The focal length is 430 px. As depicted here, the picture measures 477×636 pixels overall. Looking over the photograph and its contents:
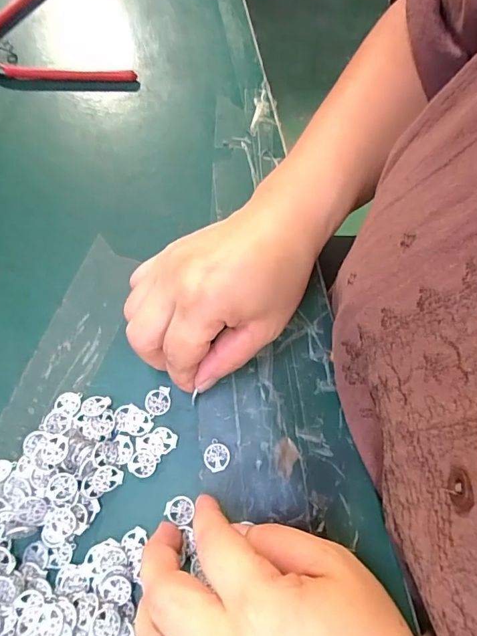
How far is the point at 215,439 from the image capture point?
0.256 metres

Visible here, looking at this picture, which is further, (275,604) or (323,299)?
(323,299)

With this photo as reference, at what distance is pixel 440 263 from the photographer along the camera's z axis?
16.2cm

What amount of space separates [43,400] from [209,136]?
22.2cm

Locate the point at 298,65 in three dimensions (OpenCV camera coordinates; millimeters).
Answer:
(187, -792, 1345)

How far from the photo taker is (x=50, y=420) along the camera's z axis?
0.831ft

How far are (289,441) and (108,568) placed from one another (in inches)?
4.61

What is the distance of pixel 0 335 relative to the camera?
27.7 centimetres

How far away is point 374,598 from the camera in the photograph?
17.9 centimetres

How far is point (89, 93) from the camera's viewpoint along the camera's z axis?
1.103ft

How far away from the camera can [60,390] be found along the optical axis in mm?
265

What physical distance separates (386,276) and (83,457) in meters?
0.187

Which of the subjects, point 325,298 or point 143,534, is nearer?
point 143,534

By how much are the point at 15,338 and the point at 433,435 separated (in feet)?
0.805

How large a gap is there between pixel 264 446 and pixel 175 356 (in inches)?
3.11

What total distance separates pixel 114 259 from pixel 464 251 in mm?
217

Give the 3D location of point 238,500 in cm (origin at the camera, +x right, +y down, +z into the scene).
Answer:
(0.0, 10.3, 24.4)

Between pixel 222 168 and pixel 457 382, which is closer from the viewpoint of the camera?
pixel 457 382

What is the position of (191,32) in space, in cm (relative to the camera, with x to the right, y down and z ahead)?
(-4.0, -24.2, 36.2)

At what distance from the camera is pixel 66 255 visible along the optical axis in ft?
0.964

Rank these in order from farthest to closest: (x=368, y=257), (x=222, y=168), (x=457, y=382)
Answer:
(x=222, y=168), (x=368, y=257), (x=457, y=382)

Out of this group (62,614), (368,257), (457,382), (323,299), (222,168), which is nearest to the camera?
(457,382)

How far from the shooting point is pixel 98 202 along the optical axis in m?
0.309
